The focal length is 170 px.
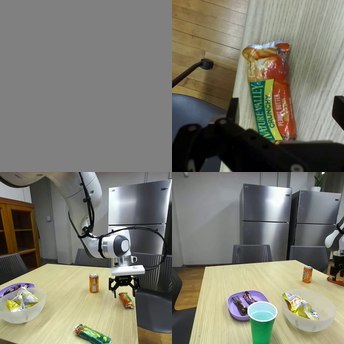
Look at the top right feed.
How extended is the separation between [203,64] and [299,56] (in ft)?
2.522

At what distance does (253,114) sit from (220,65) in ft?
2.506

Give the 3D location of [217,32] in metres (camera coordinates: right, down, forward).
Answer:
(-0.205, -0.271, 0.877)

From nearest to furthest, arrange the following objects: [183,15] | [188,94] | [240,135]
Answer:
[240,135] → [183,15] → [188,94]

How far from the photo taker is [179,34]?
0.891 metres

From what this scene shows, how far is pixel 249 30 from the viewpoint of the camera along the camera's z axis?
0.580ft

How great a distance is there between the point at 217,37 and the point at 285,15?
77.1 cm

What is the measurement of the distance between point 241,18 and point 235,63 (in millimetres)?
227

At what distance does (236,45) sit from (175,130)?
1.706 feet

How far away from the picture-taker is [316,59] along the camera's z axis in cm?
18.1

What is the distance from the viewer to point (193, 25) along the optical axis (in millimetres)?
874

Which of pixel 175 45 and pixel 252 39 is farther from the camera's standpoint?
pixel 175 45

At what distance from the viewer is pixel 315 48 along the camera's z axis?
17.8 centimetres

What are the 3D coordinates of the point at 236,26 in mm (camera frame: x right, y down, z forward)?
(-110, -298, 862)

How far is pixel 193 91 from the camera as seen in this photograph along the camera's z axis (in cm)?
98.2

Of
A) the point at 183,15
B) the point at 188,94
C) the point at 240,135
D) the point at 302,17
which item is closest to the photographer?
the point at 240,135

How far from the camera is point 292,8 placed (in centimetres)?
16.9

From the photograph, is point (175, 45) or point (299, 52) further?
point (175, 45)

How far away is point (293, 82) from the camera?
0.189m

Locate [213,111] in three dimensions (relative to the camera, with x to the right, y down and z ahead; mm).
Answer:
(-131, 74, 512)

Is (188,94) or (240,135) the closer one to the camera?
(240,135)

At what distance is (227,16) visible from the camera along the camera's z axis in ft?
2.791
